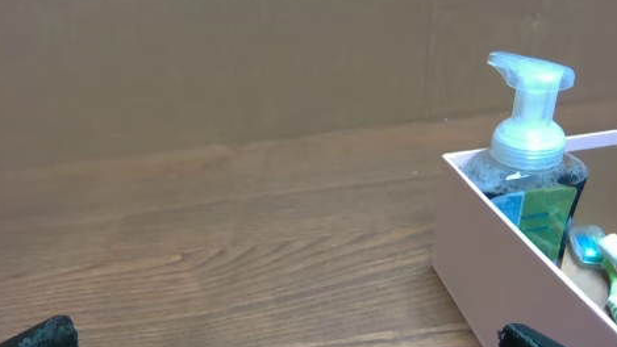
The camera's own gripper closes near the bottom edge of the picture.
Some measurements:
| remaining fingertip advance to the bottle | 168 mm. |
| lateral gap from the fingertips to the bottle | 148 mm to the right. |
